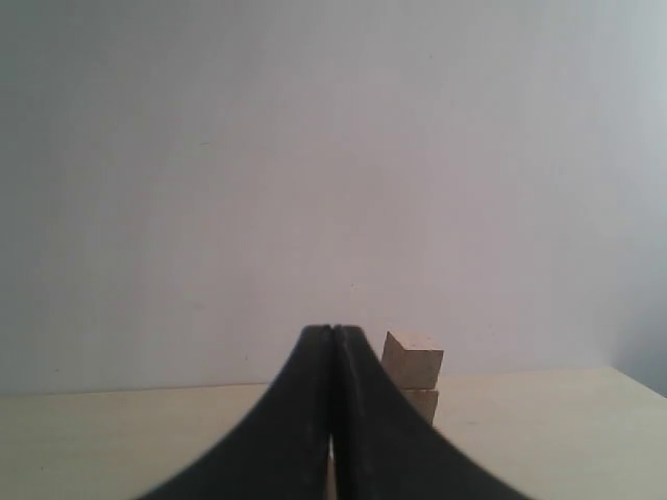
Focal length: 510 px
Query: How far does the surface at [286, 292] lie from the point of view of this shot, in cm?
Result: 76.6 centimeters.
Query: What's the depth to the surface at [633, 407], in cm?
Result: 93.2 centimeters.
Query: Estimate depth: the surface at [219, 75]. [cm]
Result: 65.3 centimeters.
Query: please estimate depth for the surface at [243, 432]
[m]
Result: 0.073 meters.
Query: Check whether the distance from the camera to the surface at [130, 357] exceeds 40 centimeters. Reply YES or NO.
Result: YES.
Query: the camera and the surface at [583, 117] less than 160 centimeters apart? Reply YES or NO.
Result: YES.
